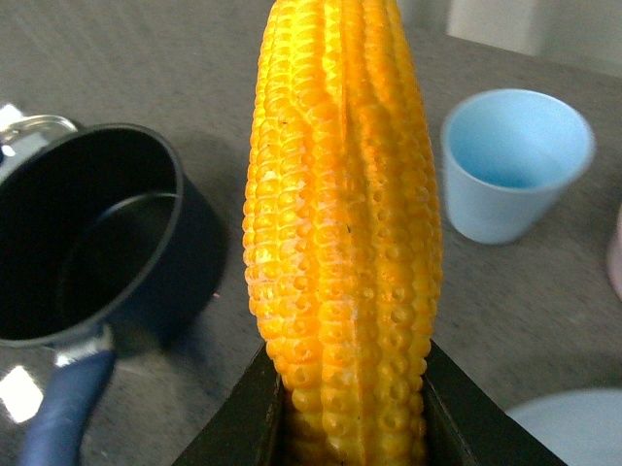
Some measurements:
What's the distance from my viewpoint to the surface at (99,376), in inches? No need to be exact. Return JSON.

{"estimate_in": 8}

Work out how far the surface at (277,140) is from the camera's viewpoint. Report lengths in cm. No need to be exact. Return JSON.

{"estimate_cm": 8}

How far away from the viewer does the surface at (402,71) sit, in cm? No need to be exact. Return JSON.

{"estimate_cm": 9}

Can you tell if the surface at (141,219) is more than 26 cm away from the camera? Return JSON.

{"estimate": true}

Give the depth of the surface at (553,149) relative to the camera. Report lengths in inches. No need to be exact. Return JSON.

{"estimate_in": 9}

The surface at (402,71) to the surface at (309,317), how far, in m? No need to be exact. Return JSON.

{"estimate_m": 0.06}

